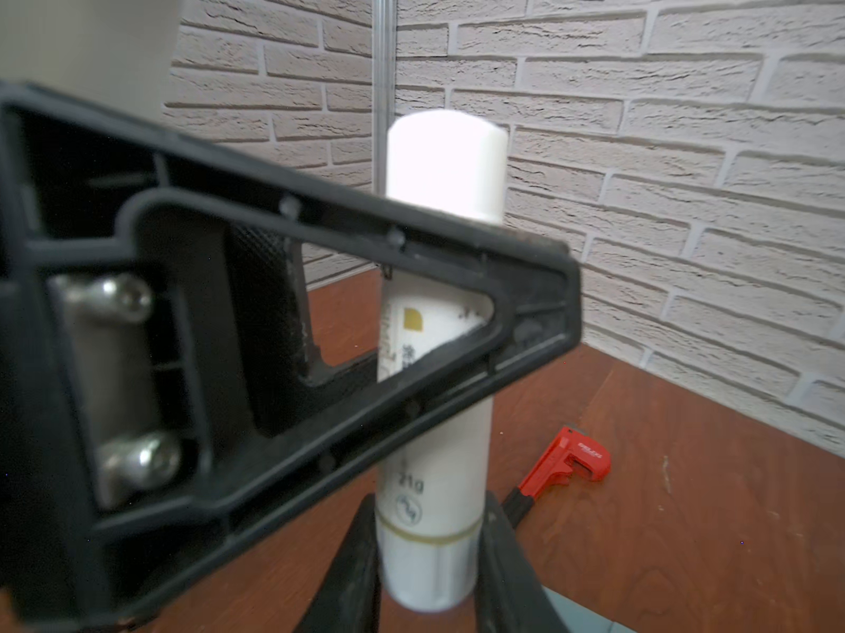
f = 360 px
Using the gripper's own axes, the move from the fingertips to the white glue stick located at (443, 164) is 4 mm right, 81 mm up and 4 mm forward.
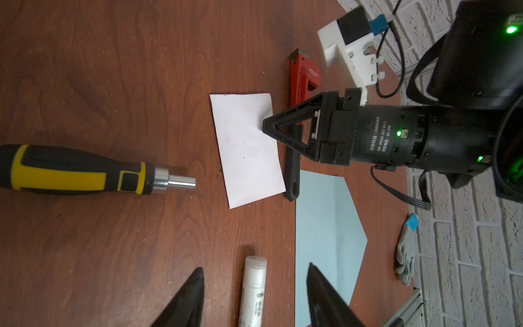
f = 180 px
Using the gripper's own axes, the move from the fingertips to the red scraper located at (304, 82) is 80 mm right, 74 mm up and 259 mm forward.
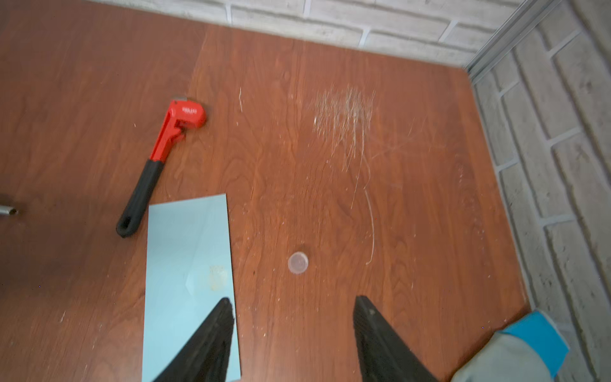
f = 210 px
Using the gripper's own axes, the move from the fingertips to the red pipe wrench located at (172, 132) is 189 mm left, 5 mm up and 284 mm forward.
